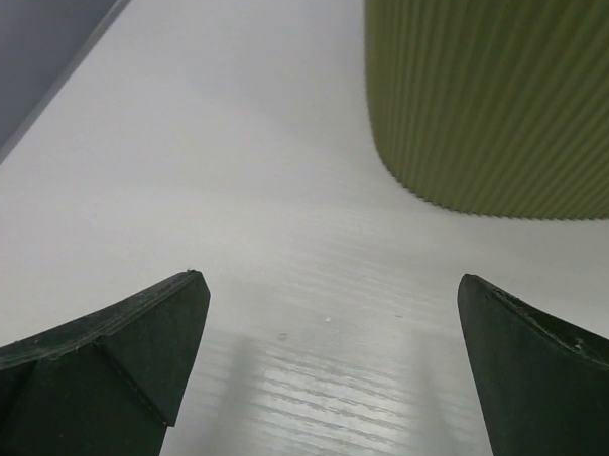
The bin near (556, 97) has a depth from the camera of 139 mm.
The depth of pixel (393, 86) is 180 mm.
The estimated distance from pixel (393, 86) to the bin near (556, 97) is 64 mm.
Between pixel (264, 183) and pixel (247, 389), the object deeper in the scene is pixel (264, 183).
